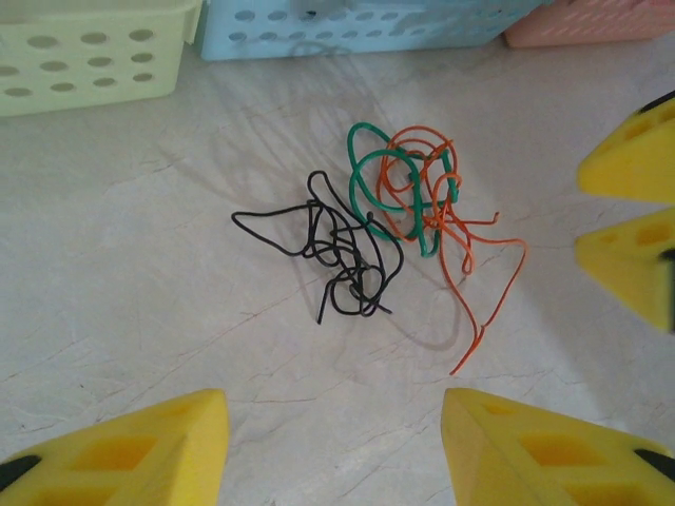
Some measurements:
If the pink basket at (577, 21) were knocked straight sideways toward the farther of the photo's left and right edges, which edge would it head for, left or right?
Options: left | right
-> left
If the pink basket at (577, 21) swapped spots with whatever lies at the centre of the frame, would the centre item head right or left?
Options: right | left
-> right
